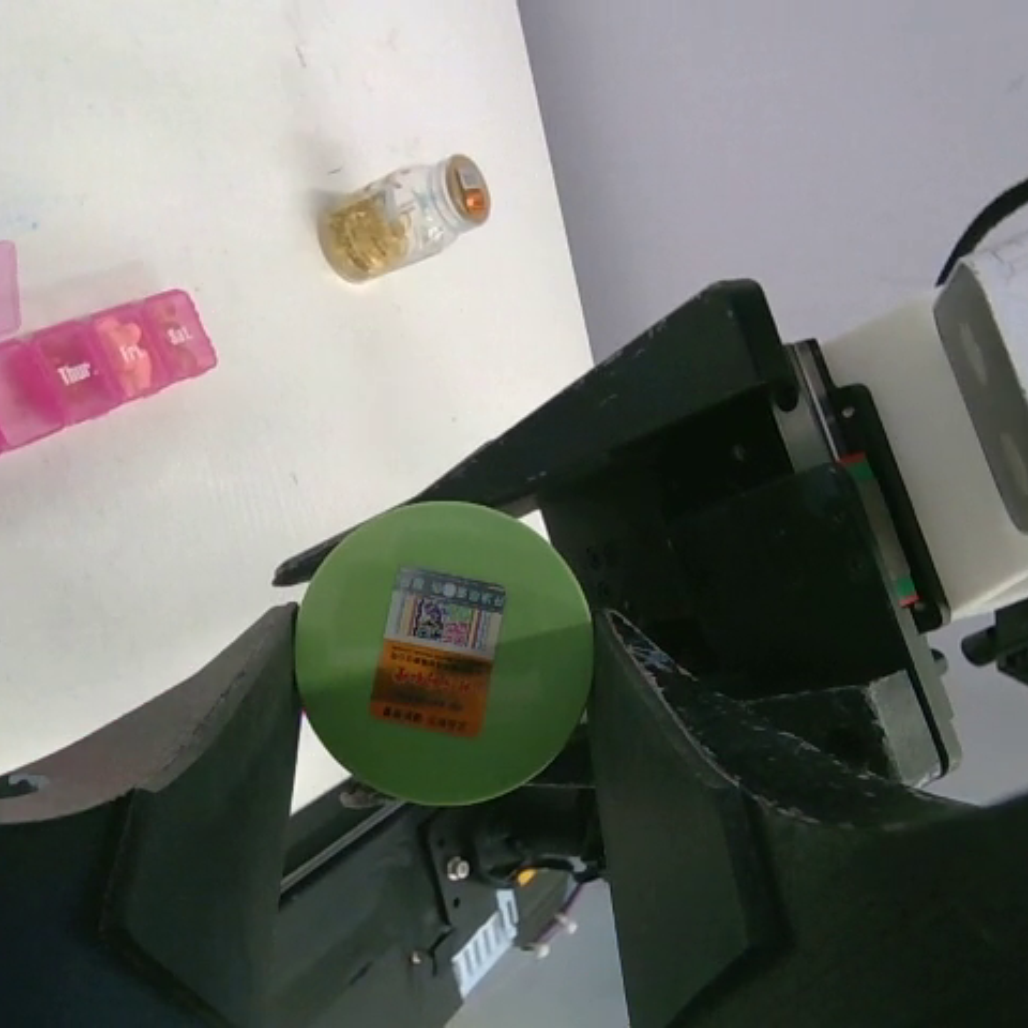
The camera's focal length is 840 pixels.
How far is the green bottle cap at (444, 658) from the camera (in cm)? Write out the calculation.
Actual size ≈ 4.9 cm
Edges: (444, 504), (444, 804)
Size in the image = 804 − 504 = 300 px
Depth = focal length × actual size / size in the image = 840 × 4.9 / 300 = 13.7 cm
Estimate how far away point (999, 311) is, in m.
0.109
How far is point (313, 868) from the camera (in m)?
0.438
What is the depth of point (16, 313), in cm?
31.9
